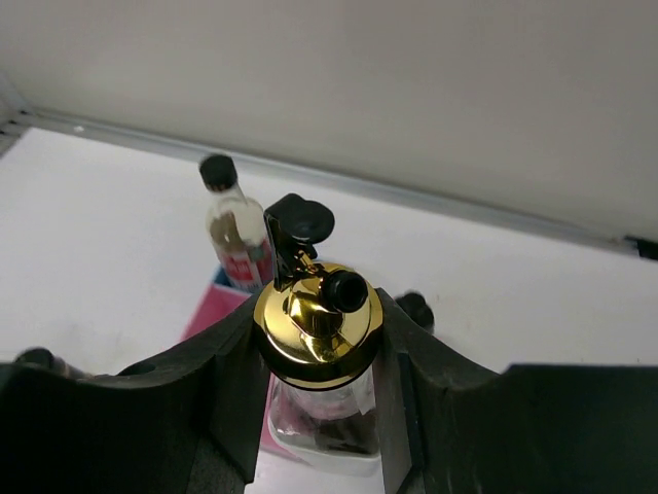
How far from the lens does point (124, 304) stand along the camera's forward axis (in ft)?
1.817

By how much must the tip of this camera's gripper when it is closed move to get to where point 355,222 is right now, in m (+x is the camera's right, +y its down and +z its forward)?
(0.033, -0.053, 0.489)

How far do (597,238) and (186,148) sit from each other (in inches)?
28.15

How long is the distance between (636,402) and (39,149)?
35.27 inches

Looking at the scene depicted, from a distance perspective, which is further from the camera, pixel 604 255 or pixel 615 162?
pixel 604 255

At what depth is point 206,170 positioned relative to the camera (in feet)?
1.162

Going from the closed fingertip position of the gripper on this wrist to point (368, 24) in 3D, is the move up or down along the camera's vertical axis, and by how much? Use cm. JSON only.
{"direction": "up", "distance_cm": 27.9}

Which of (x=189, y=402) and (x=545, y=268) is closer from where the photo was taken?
(x=189, y=402)

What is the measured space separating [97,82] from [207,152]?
21.5 centimetres

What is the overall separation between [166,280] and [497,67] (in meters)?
0.518

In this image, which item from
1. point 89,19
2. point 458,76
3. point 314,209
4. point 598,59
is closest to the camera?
point 314,209

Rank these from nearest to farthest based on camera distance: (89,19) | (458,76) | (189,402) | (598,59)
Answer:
(189,402)
(598,59)
(458,76)
(89,19)

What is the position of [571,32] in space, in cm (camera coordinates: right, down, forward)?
(24.6, -22.4, 42.1)

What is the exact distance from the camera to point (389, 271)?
0.591 metres

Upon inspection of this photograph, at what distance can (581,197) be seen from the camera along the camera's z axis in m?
0.607

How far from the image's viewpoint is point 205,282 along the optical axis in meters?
0.575

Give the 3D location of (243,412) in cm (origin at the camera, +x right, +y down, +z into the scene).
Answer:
(-2.2, 3.9, 9.3)

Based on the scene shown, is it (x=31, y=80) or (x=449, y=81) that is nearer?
(x=449, y=81)

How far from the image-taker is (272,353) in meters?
0.113

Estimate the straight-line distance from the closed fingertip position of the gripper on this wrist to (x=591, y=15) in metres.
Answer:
0.443

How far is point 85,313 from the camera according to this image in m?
0.545

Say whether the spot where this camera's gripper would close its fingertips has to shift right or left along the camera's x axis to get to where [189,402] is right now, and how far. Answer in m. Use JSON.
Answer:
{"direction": "left", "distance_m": 0.017}

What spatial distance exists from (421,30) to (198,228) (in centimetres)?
41.6

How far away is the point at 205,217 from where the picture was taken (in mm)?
636

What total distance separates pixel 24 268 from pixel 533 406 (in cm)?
72.5

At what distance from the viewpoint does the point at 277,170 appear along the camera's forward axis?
70.1cm

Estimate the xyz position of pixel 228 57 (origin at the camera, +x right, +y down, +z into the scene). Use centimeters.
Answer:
(-15.5, -26.5, 56.8)
